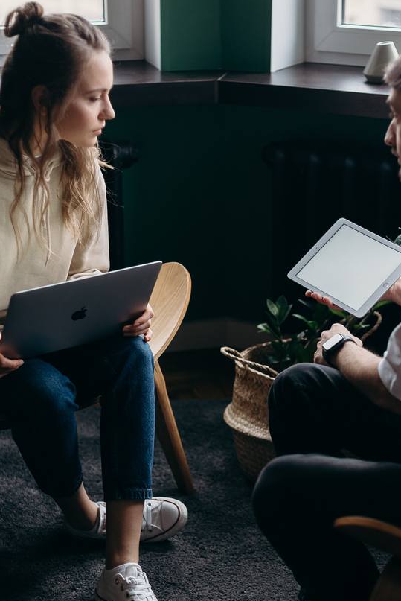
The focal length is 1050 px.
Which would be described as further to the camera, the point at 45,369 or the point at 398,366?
the point at 45,369

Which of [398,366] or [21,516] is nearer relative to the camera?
[398,366]

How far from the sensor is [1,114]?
194 cm

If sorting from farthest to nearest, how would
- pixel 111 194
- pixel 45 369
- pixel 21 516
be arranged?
pixel 111 194, pixel 21 516, pixel 45 369

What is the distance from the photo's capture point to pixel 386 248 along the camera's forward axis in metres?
1.83

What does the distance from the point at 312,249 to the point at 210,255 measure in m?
1.21

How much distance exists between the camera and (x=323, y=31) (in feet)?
9.64

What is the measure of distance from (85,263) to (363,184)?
899mm

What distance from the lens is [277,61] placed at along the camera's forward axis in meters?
2.86

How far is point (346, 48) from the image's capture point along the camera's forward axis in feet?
9.61

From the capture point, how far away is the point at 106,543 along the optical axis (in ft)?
6.37

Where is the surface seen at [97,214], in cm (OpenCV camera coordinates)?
(-21, -17, 212)

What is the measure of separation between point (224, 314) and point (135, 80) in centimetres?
78

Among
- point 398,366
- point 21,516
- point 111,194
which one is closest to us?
point 398,366

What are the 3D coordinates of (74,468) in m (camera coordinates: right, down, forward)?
(-0.23, 0.31, 1.92)

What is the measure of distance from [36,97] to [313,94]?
0.93m

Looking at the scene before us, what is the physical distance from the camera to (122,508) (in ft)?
6.22

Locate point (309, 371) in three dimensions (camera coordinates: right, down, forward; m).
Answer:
(0.18, 0.12, 1.71)

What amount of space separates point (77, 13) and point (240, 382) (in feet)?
3.98

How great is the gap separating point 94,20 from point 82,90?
114 cm

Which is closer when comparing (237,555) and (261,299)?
(237,555)

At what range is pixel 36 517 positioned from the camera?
224 centimetres

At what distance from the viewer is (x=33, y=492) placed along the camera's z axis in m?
2.35
